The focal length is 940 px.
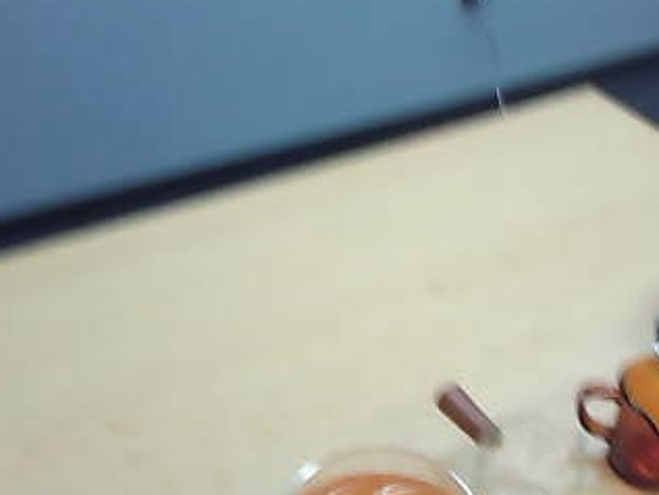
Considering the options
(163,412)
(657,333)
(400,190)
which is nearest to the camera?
(163,412)

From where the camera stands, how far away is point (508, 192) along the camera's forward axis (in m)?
0.820

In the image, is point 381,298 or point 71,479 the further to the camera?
point 381,298

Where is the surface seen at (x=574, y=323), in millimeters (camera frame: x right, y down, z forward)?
(180, 55, 679)

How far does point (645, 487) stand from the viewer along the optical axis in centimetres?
55.2

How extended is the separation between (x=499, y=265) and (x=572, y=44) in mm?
2024

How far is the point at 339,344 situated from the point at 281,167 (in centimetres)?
166.4

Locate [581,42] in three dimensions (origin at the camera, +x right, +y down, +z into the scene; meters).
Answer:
(0.696, -0.566, 2.610)

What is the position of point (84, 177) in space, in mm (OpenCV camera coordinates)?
(-509, -142, 2059)

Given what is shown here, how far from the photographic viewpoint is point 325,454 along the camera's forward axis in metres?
0.575

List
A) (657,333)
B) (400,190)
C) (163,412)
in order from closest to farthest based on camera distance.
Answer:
1. (163,412)
2. (657,333)
3. (400,190)

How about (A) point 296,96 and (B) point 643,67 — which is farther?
(B) point 643,67

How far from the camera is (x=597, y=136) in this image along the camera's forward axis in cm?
90.5

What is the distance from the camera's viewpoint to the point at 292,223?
772 millimetres

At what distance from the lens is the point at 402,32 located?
2.281 meters

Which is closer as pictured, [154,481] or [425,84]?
[154,481]

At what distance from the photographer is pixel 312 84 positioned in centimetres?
222.8

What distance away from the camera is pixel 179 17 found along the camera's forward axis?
6.482 ft

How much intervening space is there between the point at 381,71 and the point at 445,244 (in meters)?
1.612

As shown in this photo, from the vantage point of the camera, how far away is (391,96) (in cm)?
237.3

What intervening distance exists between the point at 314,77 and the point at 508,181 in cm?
144.0

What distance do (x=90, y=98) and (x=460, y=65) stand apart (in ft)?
3.092

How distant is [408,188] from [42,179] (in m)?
1.359
